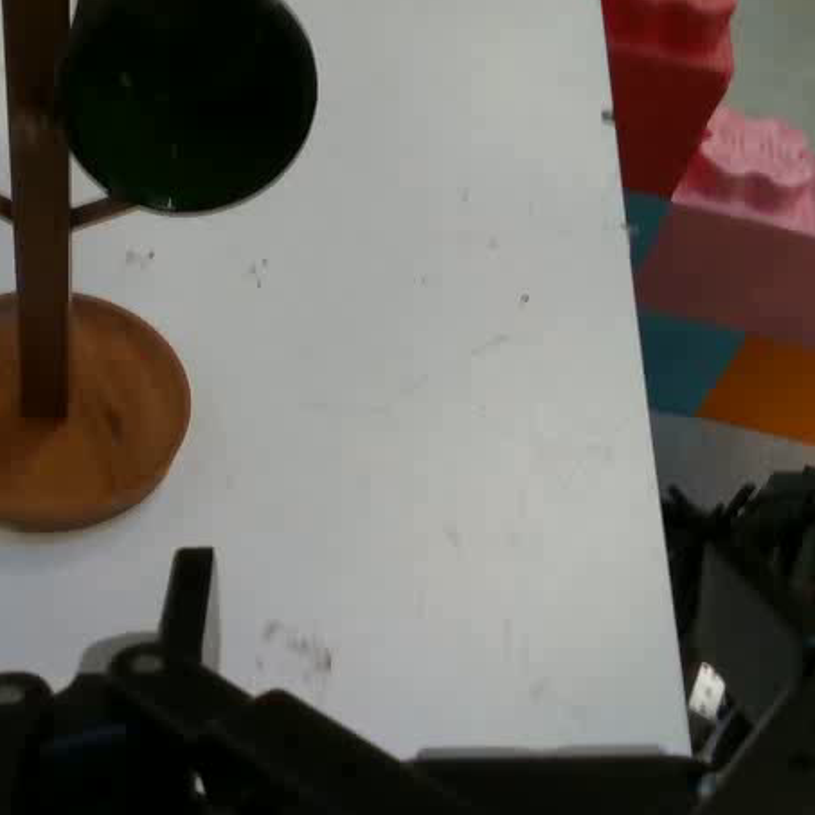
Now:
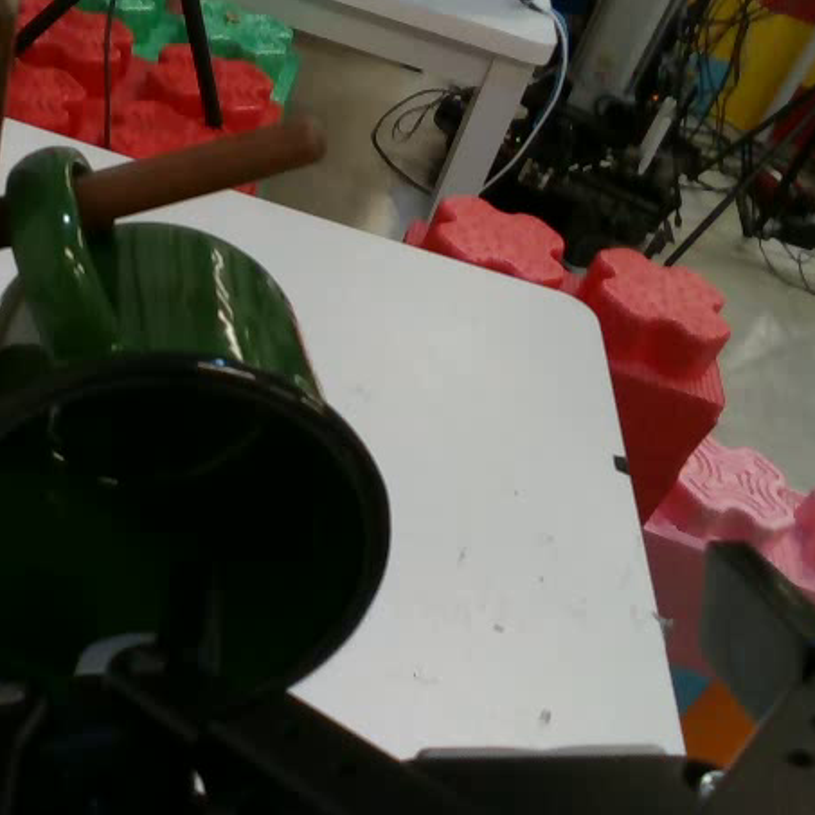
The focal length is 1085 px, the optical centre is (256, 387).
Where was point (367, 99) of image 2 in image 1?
out of view
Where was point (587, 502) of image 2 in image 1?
[575, 149]
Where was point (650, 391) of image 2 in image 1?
[662, 67]
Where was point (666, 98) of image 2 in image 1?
out of view
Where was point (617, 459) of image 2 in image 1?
[604, 113]
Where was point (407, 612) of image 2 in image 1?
[420, 238]
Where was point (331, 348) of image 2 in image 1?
[359, 49]
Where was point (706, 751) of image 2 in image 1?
[745, 399]
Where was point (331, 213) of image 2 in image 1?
out of view
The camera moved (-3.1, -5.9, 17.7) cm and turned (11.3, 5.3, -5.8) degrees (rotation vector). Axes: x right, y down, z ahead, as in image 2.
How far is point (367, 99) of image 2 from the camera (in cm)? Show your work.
Match in image 1: out of view, so can't triangulate
Depth ≈ 256.5 cm
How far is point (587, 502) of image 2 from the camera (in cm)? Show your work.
Match in image 1: (575, 149)
Lens distortion: small
With the camera's turn undone = (575, 149) rotated by (-11.3, -5.3, 5.8) degrees = (474, 396)
Shift in x = 474 - 587 = -113 px
Pixels from centre = 474 - 256 = 218 px
Depth = (focal length · move right - pixels from centre · move ahead) / shift = (1085 · (-3.1) - 218 · 17.7) / (-113) = (-3363.5 - 3858.6) / (-113) = -7222.1 / (-113) = 63.9 cm
